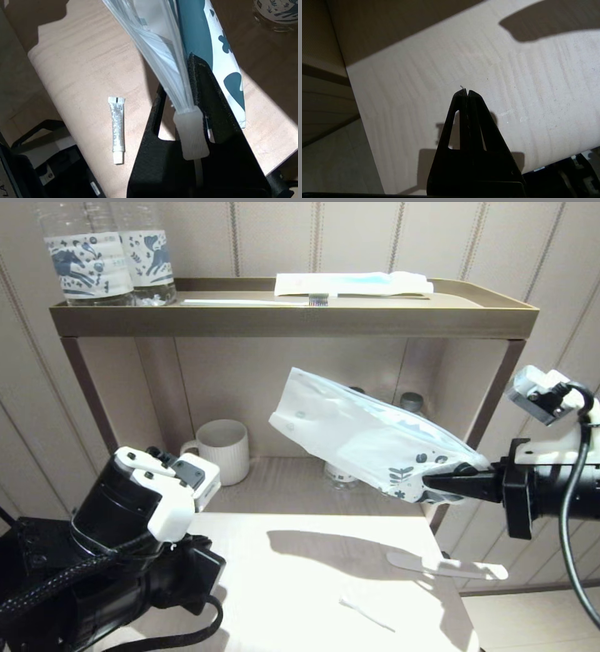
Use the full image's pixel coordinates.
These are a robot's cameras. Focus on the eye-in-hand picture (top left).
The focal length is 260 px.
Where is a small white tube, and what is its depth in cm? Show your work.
Location: (116, 128)
Endpoints: (116, 97), (117, 164)
Size in pixels = sqrt((117 - 116)^2 + (164 - 97)^2) = 67 px
Real size: about 7.5 cm
Distance = focal length * real size / size in pixels = 260 * 7.5 / 67 = 29.1 cm
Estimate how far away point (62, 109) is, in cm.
32.1
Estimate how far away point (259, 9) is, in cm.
29.9
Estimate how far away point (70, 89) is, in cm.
32.2
